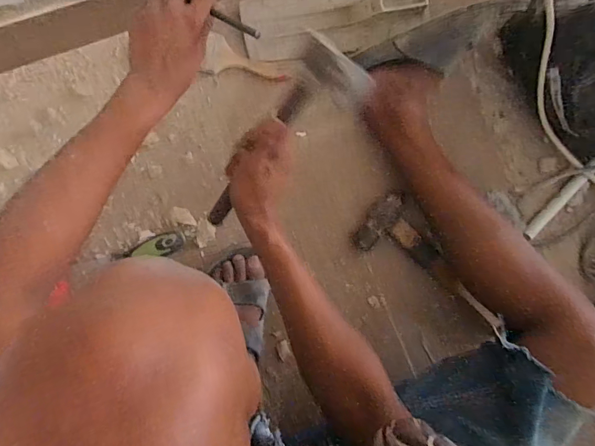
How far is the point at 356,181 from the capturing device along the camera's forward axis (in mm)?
657

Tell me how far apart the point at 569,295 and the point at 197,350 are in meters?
0.579

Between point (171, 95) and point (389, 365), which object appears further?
point (389, 365)

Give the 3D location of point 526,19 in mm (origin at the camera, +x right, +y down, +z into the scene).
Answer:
(337, -300, 620)

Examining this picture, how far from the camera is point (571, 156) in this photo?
0.699 metres

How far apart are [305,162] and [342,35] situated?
20.2cm

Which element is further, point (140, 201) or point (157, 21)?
point (140, 201)

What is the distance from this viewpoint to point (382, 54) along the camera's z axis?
600mm

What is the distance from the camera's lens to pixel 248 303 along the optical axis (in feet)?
1.881

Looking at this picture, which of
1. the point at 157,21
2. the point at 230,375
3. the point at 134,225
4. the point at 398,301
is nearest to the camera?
the point at 230,375

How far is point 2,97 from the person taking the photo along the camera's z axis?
1.929ft

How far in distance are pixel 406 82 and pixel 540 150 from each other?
0.911ft

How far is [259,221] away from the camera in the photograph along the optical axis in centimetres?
47.5

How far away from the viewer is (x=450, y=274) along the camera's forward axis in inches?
25.53

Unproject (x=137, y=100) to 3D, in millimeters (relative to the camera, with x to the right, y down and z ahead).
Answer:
(-164, -125, 431)

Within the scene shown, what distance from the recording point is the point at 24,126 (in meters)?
0.592

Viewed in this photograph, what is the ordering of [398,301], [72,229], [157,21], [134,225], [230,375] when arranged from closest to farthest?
[230,375]
[72,229]
[157,21]
[134,225]
[398,301]

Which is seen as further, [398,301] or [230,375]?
[398,301]

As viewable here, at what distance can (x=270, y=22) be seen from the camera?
642mm

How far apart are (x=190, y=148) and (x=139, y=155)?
0.239 ft

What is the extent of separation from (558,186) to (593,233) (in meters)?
0.103

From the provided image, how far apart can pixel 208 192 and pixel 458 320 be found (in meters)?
0.435

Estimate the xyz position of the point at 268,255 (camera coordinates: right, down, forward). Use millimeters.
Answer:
(-34, 38, 486)
